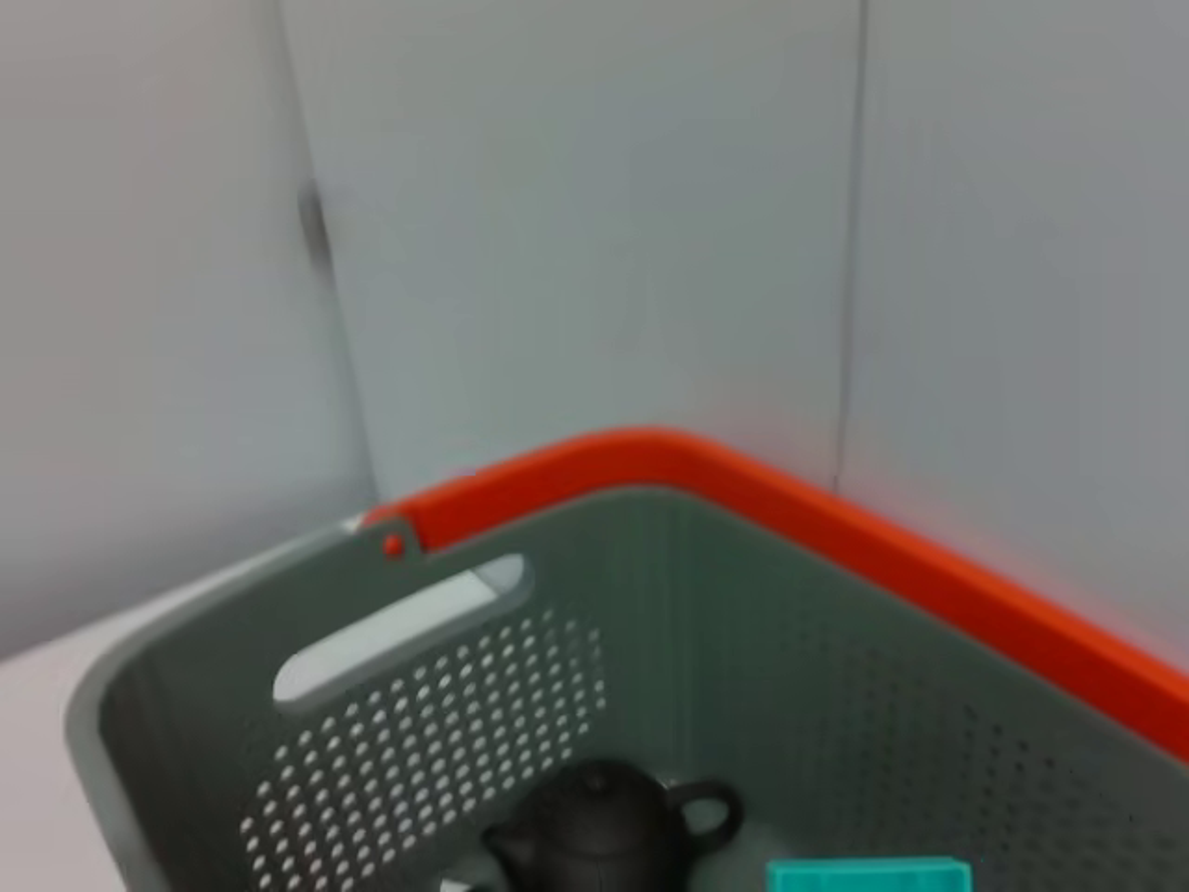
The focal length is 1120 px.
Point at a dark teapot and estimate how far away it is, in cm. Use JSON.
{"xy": [604, 829], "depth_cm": 46.5}
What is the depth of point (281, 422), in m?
0.759
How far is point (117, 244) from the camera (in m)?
0.657
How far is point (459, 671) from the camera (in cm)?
46.9
